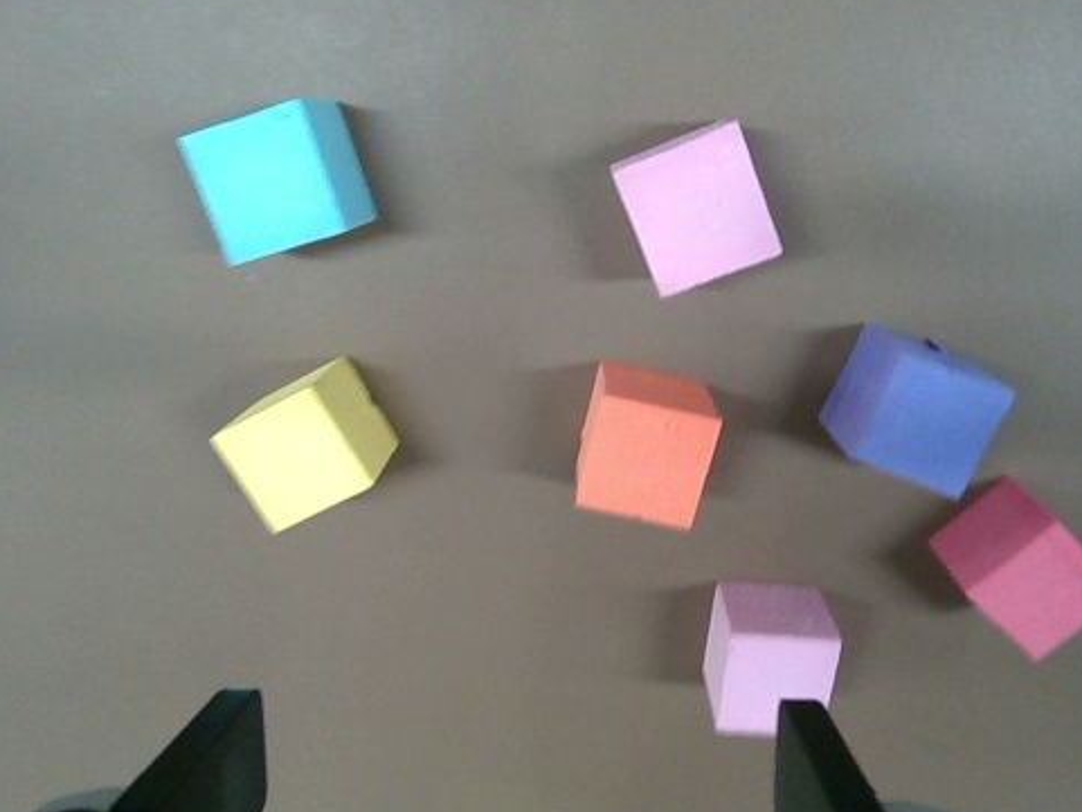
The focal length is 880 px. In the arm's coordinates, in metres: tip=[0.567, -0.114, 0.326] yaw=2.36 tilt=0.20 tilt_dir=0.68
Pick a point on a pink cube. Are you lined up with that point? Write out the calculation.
Pink cube: pixel (772, 651)
Spot straight below the gripper: (569, 357)
Offset right in the picture ~ 0.107 m
Offset up in the picture ~ -0.150 m
Picture right, in the arm's axes = (cos(yaw), sin(yaw)) = (cos(2.36), sin(2.36)) = (-0.710, 0.704)
Picture up, in the arm's axes = (-sin(yaw), cos(yaw)) = (-0.704, -0.710)
Move = offset right * picture right + offset up * picture up = 0.107 * (-0.710, 0.704) + (-0.150) * (-0.704, -0.710) = (0.030, 0.182) m
Target = tip + move = (0.567, -0.114) + (0.030, 0.182) = (0.597, 0.068) m
Distance to move = sqrt(0.030**2 + 0.182**2) = 0.184 m
Lined up (within 0.02 m)? 0.184 >= 0.02, so no
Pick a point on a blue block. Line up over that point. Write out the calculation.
Blue block: pixel (277, 169)
Spot straight below the gripper: (569, 357)
Offset right in the picture ~ -0.128 m
Offset up in the picture ~ 0.103 m
Picture right, in the arm's axes = (cos(yaw), sin(yaw)) = (cos(2.36), sin(2.36)) = (-0.710, 0.704)
Picture up, in the arm's axes = (-sin(yaw), cos(yaw)) = (-0.704, -0.710)
Move = offset right * picture right + offset up * picture up = -0.128 * (-0.710, 0.704) + 0.103 * (-0.704, -0.710) = (0.018, -0.163) m
Target = tip + move = (0.567, -0.114) + (0.018, -0.163) = (0.585, -0.277) m
Distance to move = sqrt(0.018**2 + (-0.163)**2) = 0.164 m
Already lined up (within 0.02 m)? 0.164 >= 0.02, so no
